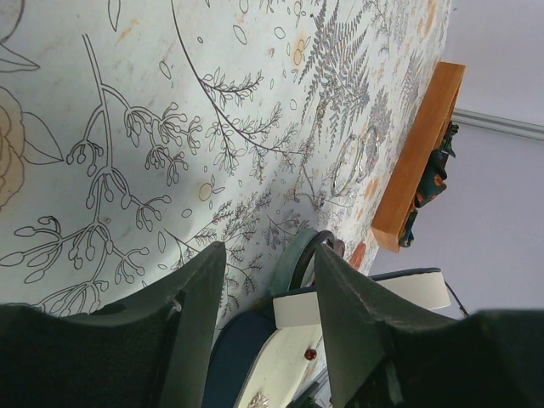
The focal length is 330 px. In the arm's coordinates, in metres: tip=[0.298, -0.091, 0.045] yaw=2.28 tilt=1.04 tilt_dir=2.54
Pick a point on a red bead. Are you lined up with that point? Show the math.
Red bead: at (310, 354)
Where the gripper would land if lowered straight down: (205, 223)
Error right in the picture: about 0.071 m
Error up in the picture: about -0.198 m
Picture right, in the arm's axes = (cos(yaw), sin(yaw)) = (cos(2.28), sin(2.28)) = (-0.651, 0.759)
Picture up, in the arm's axes = (-sin(yaw), cos(yaw)) = (-0.759, -0.651)
Move = error right * picture right + error up * picture up = 0.071 * (-0.651, 0.759) + (-0.198) * (-0.759, -0.651) = (0.104, 0.183) m
Target = tip + move = (0.298, -0.091) + (0.104, 0.183) = (0.402, 0.092) m
Distance to move = sqrt(0.104^2 + 0.183^2) = 0.210 m
Lined up (within 0.02 m)? 0.210 >= 0.02, so no
